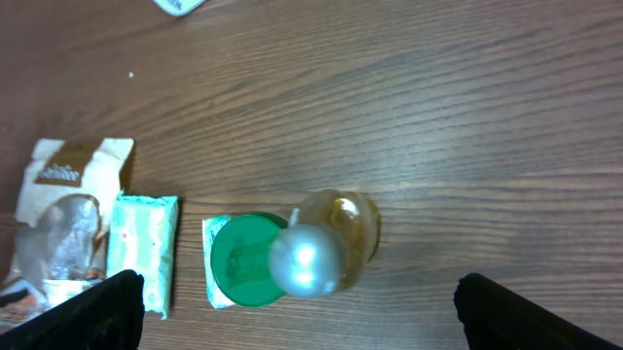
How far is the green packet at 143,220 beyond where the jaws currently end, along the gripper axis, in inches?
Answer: 7.8 in.
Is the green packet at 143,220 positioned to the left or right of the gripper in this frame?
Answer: Left.
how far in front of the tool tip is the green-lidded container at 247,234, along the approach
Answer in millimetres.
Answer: 114 mm.
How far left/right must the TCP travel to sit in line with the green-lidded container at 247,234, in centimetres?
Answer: Left by 4.4 cm.
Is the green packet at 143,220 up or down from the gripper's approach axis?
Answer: Down.
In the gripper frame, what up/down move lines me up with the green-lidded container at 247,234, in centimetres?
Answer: Down by 6.2 cm.
